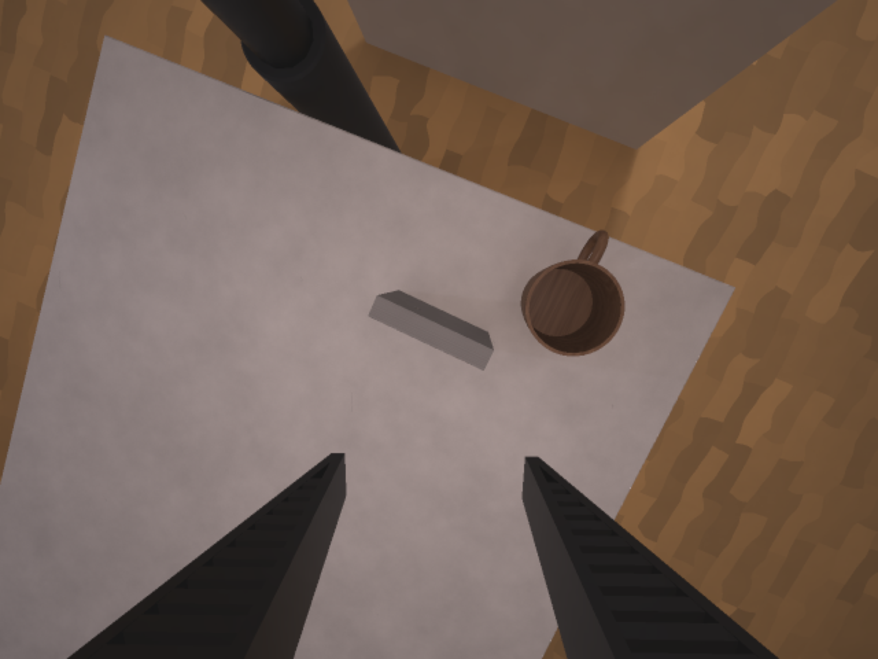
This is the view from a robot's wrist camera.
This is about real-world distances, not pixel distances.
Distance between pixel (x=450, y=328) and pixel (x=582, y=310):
16.8 cm
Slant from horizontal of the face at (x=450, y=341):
1 degree
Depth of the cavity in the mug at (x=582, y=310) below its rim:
7.0 cm
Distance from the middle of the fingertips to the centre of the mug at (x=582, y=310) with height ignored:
11.1 cm
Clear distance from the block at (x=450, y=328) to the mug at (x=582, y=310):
3.7 cm
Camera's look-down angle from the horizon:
81 degrees
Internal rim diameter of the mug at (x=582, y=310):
8.2 cm
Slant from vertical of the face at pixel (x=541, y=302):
90 degrees
